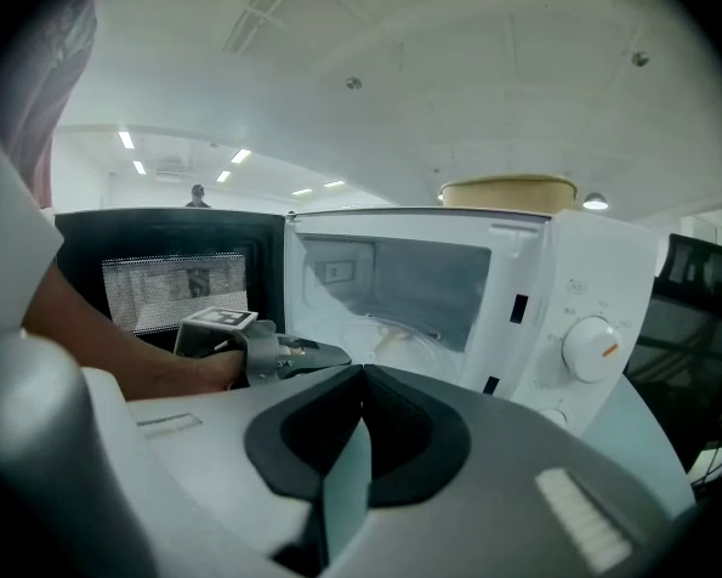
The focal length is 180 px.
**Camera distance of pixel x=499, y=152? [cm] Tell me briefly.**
I'd say 252.5 cm.

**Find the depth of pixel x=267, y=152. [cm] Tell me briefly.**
Approximately 223.0 cm.

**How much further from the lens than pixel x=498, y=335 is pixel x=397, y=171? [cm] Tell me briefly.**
Something like 328.4 cm.

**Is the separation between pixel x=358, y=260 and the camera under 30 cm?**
No.

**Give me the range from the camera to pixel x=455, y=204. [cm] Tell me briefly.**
Approximately 22.3 cm.

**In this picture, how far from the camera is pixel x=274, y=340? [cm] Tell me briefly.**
About 16.5 cm from the camera.

